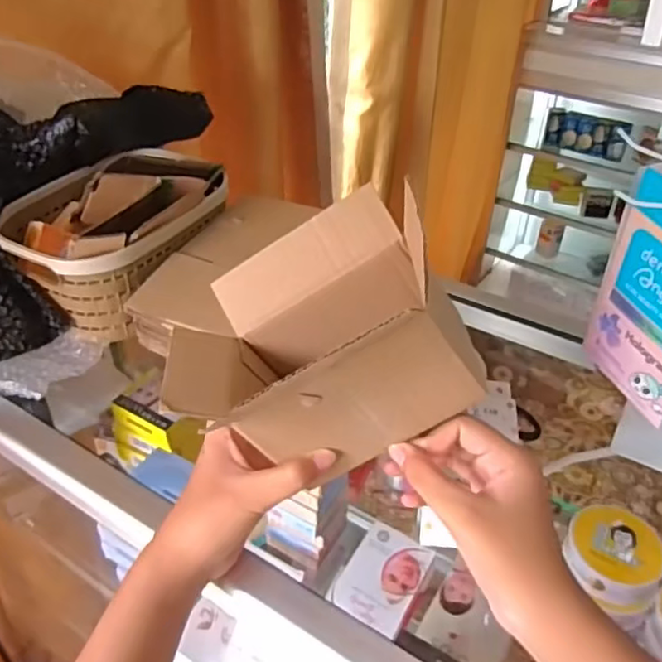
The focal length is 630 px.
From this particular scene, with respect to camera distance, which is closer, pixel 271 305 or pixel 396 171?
pixel 271 305

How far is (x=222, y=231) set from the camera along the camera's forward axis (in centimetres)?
60.4

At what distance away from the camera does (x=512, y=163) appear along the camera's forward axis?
6.948ft

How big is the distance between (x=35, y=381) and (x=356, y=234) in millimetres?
315

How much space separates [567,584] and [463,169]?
1.388m

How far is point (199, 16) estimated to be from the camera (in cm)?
87.7

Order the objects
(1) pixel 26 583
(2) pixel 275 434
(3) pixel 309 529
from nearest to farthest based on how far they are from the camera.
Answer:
(2) pixel 275 434 → (3) pixel 309 529 → (1) pixel 26 583

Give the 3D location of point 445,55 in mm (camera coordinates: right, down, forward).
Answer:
(262, -637, 1402)

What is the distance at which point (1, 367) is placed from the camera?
0.539m

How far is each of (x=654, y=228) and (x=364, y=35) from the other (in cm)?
91.4

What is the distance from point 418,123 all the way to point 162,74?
619mm

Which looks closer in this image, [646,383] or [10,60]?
[646,383]

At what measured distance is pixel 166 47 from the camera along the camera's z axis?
82.4 centimetres

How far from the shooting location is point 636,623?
613mm

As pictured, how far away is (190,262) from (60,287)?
0.113 meters

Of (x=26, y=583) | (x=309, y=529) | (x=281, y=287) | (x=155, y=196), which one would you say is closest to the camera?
(x=281, y=287)

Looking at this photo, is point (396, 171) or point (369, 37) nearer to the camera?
point (369, 37)

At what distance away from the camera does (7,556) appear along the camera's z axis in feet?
3.492

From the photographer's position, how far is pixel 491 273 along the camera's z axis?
2198mm

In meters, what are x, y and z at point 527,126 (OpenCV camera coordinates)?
(0.652, -0.690, 2.057)

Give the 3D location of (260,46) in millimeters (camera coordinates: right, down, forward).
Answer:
(-101, -408, 866)

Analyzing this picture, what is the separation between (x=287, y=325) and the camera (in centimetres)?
42.4

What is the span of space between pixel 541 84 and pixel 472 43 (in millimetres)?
496
